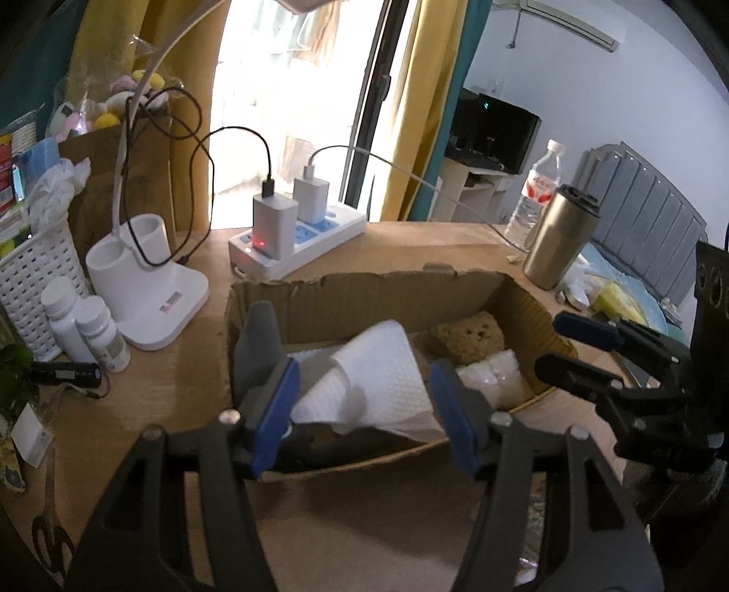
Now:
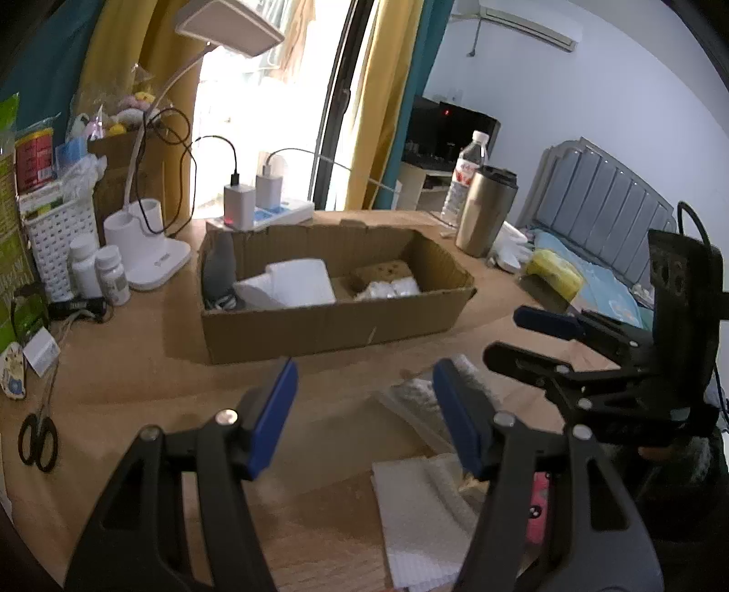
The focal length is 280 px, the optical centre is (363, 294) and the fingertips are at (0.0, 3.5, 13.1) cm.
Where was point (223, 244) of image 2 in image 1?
[261, 323]
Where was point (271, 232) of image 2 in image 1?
[328, 282]
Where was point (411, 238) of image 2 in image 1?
[499, 284]
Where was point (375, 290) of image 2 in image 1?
[472, 372]
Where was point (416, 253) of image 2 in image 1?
[504, 304]
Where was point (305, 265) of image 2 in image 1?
[384, 338]
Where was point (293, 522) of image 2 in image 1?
out of view
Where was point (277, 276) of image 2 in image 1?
[350, 369]
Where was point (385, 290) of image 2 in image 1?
[483, 373]
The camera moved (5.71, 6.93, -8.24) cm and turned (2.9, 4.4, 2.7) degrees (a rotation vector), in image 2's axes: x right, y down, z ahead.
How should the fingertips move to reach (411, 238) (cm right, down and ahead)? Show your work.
In image 1: (499, 284)
Lens distortion: too large to triangulate
Estimated depth ≈ 36.0 cm
Right of the camera ≈ 6.3 cm
Down from the camera ≈ -7.4 cm
Offset = (right, down, depth) − fingertips = (6.3, -7.4, 36.0) − (0.0, 3.5, 13.1) = (6.3, -10.9, 22.9) cm
If I closed now, would that point be between the fingertips? no
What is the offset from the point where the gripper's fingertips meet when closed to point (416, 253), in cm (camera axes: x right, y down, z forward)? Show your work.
In image 1: (504, 304)
Lens distortion: too large to triangulate
Estimated depth ≈ 36.5 cm
Right of the camera ≈ 7.1 cm
Down from the camera ≈ -5.5 cm
Offset = (right, down, depth) − fingertips = (7.1, -5.5, 36.5) − (0.0, 3.5, 13.1) = (7.1, -9.0, 23.4) cm
If I closed now, would that point be between the fingertips? no
